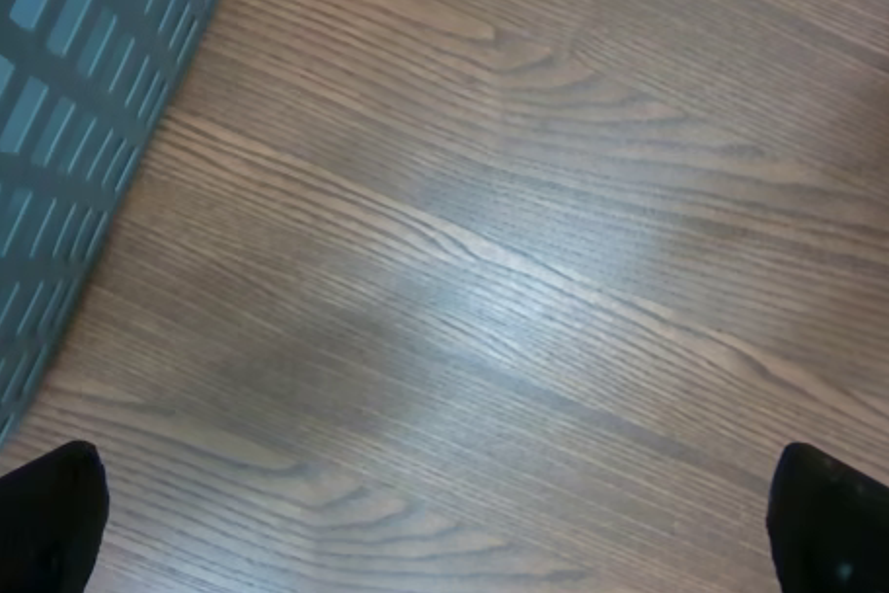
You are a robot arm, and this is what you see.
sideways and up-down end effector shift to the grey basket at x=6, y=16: left by 119mm; up by 55mm
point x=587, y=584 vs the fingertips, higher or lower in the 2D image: lower
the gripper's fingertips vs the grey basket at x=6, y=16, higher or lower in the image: lower
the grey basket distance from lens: 177mm
